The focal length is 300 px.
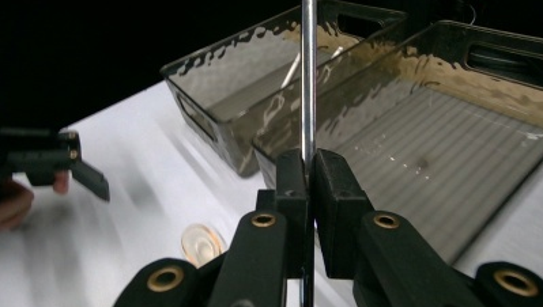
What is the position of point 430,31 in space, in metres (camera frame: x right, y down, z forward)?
(0.171, -0.131, 0.312)

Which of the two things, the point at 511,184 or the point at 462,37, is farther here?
the point at 462,37

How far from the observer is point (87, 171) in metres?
0.258

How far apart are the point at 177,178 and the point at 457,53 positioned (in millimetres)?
336

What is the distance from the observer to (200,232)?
10.61 inches

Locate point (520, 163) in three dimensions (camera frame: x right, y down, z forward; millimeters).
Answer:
(218, 9, 253)

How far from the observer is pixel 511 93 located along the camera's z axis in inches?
11.44

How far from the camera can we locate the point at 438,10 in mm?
1280

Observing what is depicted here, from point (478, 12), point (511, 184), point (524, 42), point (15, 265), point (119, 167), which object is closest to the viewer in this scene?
point (511, 184)

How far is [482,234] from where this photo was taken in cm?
21.7

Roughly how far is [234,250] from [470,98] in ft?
1.169

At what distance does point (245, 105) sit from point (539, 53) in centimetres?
31.0

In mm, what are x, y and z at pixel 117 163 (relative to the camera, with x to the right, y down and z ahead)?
(-188, 12, 365)

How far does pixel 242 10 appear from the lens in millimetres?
911

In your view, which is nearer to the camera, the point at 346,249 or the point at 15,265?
the point at 346,249

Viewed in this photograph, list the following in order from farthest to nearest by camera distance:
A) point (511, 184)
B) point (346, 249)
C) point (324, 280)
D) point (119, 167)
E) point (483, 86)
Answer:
point (119, 167) → point (483, 86) → point (511, 184) → point (324, 280) → point (346, 249)

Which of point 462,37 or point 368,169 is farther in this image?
point 462,37

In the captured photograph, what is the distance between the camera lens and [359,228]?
0.227ft

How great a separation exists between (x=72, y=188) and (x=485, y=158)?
43.7 cm

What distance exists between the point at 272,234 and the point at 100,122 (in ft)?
1.506

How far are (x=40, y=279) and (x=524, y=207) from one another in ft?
1.355

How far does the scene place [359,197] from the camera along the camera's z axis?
7.2 cm

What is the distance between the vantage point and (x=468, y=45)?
0.304m
